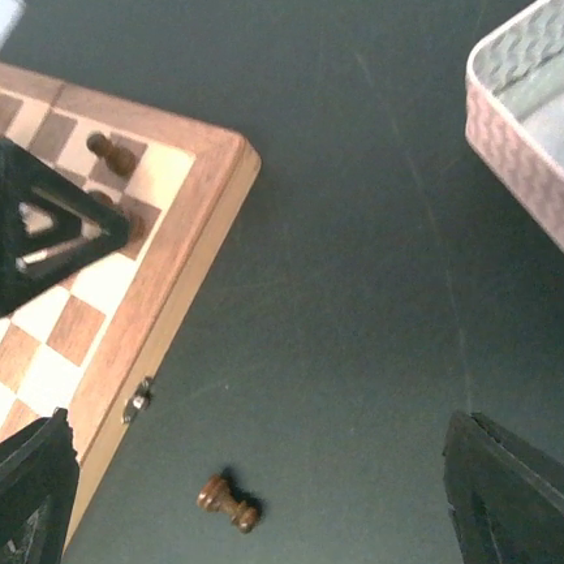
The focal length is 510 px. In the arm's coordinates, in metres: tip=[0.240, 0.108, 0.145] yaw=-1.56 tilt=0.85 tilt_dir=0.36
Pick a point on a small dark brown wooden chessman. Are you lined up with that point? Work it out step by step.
Small dark brown wooden chessman: at (214, 498)
Going straight down, the gripper lands at: (375, 441)
Gap right in the image ≈ -0.070 m
Gap up in the image ≈ -0.024 m
Image right, in the arm's axes = (cos(yaw), sin(yaw)) = (cos(-1.56), sin(-1.56)) = (0.011, -1.000)
Image up, in the arm's axes = (-sin(yaw), cos(yaw)) = (1.000, 0.011)
Move = gap right × image right + gap up × image up = -0.070 × (0.011, -1.000) + (-0.024) × (1.000, 0.011) = (-0.025, 0.070) m
Target = tip + move = (0.240, 0.108) + (-0.025, 0.070) = (0.215, 0.178) m
Length of the move = √((-0.025)² + 0.070²) = 0.074 m
Lined up (within 0.02 m)? 0.074 ≥ 0.02, so no
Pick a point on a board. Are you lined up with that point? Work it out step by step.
Board: at (77, 348)
Going straight down, the gripper lands at: (375, 441)
Gap right in the image ≈ -0.144 m
Gap up in the image ≈ 0.045 m
Image right, in the arm's axes = (cos(yaw), sin(yaw)) = (cos(-1.56), sin(-1.56)) = (0.011, -1.000)
Image up, in the arm's axes = (-sin(yaw), cos(yaw)) = (1.000, 0.011)
Move = gap right × image right + gap up × image up = -0.144 × (0.011, -1.000) + 0.045 × (1.000, 0.011) = (0.043, 0.144) m
Target = tip + move = (0.240, 0.108) + (0.043, 0.144) = (0.283, 0.252) m
Length of the move = √(0.043² + 0.144²) = 0.150 m
Lined up (within 0.02 m)? 0.150 ≥ 0.02, so no
